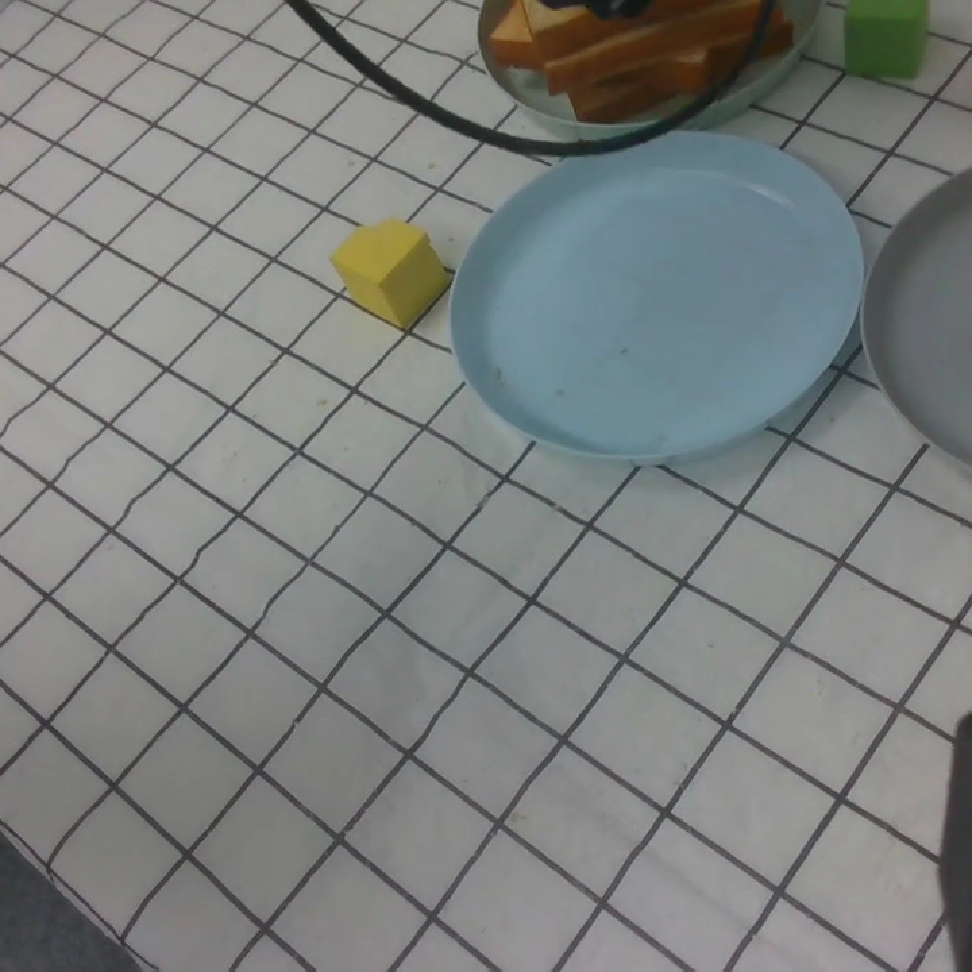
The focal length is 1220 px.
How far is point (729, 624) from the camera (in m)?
0.473
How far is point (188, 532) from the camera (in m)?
0.556
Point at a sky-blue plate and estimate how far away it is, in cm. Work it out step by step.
Pixel: (659, 281)
Edge pixels: (456, 355), (859, 248)
Apparent size = sqrt((859 - 456)^2 + (355 - 248)^2) = 417 px
True size ≈ 18.5 cm
Depth = focal length * true size / apparent size = 1220 * 18.5 / 417 = 54.1 cm
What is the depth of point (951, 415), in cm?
49.6
